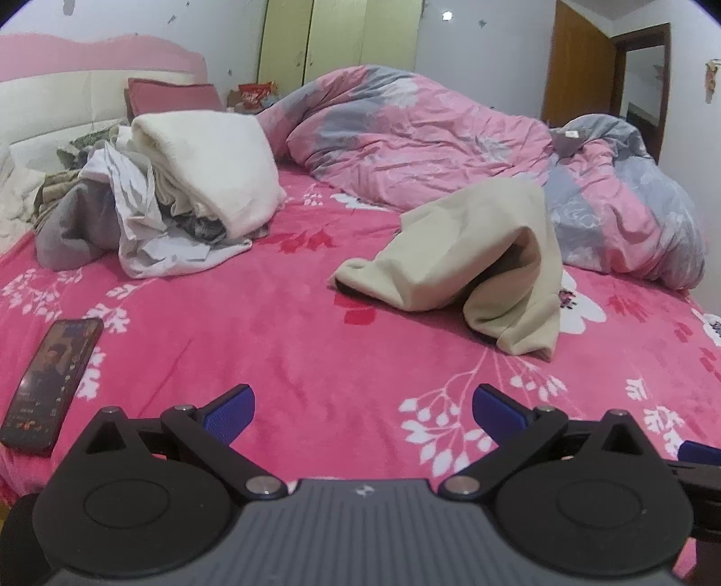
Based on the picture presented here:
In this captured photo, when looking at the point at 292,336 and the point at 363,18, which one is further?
the point at 363,18

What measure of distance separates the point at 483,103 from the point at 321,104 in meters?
1.755

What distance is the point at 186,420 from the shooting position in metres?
0.081

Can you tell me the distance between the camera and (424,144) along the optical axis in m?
0.819

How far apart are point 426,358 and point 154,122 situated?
47.4 centimetres

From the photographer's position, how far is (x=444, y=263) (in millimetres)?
344

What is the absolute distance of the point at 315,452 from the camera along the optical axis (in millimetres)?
207

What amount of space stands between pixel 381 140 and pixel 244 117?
393 mm

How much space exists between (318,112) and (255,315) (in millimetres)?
814

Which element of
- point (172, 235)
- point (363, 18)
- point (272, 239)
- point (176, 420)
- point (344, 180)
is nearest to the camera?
point (176, 420)

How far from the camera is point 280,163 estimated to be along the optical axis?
1.039m

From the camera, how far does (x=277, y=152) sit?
100.7 centimetres

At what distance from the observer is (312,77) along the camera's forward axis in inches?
69.28

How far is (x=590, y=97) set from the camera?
1726 millimetres

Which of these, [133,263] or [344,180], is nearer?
[133,263]

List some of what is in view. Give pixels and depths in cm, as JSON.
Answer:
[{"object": "pink bedspread", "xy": [293, 325], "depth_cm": 32.7}, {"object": "beige garment", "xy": [473, 253], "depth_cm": 32.0}]

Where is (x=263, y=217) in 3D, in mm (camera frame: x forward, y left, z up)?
(512, 158, 147)

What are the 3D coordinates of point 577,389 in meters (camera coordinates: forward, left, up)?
(0.286, -0.219, -0.081)
